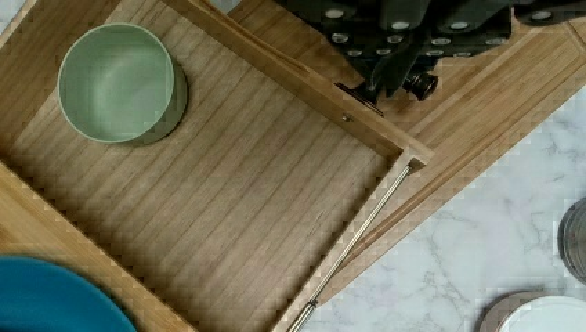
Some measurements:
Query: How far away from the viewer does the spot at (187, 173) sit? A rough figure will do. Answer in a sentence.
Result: Its depth is about 43 centimeters.
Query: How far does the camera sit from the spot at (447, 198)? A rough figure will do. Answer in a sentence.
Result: I'd say 42 centimeters.
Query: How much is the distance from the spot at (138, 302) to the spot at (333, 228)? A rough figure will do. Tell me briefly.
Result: Looks like 18 centimeters.
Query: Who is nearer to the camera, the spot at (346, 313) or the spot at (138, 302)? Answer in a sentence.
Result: The closer one is the spot at (138, 302).
